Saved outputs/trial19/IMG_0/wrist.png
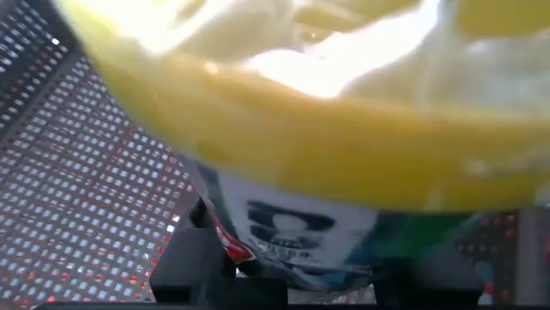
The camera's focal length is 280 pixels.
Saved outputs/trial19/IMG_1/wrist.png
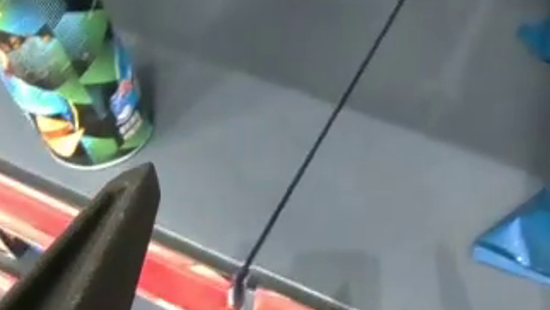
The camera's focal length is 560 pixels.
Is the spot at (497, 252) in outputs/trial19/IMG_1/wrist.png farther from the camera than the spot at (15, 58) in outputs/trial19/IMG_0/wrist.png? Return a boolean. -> false
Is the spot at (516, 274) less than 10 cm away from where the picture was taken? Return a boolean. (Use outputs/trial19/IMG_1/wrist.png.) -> false
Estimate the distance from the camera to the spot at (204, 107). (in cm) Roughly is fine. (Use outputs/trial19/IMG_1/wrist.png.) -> 36 cm
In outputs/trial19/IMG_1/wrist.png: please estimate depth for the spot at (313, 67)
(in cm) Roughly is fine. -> 37 cm
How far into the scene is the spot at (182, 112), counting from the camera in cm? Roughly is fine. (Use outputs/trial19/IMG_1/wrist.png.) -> 36 cm
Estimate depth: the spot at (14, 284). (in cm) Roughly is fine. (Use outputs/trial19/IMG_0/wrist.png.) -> 27 cm
